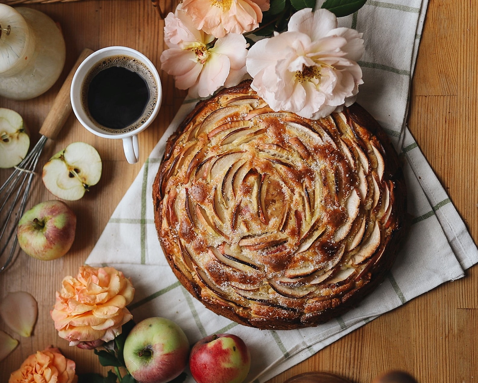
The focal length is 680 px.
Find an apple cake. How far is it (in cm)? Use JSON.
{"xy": [279, 210], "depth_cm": 62.9}
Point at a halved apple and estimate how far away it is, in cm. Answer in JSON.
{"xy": [72, 171], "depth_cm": 71.8}
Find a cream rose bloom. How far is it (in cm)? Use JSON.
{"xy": [308, 65], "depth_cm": 59.2}
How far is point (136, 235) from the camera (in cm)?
71.8
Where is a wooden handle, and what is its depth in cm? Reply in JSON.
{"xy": [61, 103], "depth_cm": 71.7}
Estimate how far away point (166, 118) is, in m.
0.72
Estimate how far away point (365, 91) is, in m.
0.69
